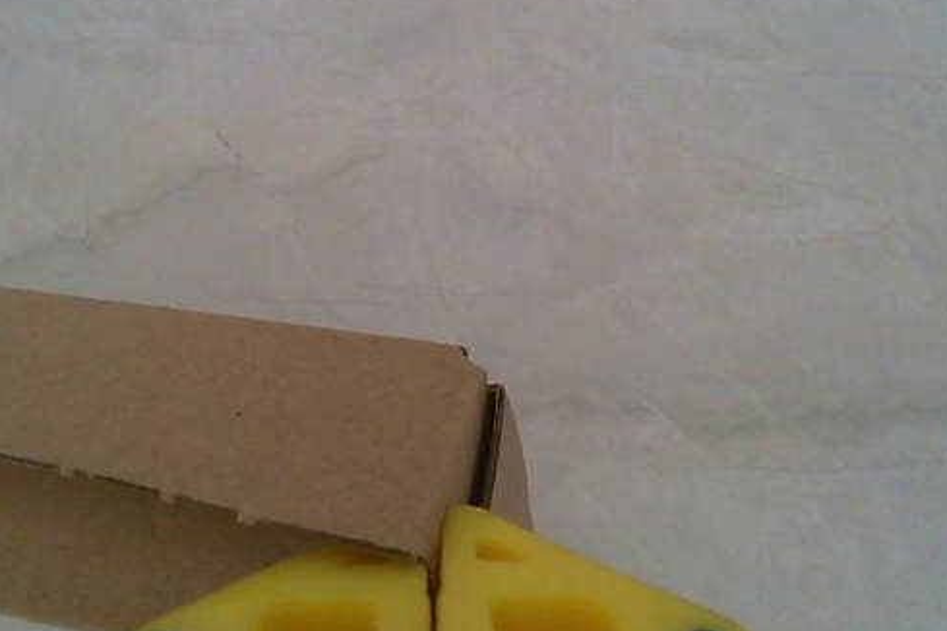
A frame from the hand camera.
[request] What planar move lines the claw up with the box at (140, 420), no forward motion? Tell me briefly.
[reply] Slide 0.034 meters to the left and 0.017 meters up.
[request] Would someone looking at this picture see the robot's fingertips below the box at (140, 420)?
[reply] Yes.
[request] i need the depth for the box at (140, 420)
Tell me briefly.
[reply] Close to 0.088 meters.
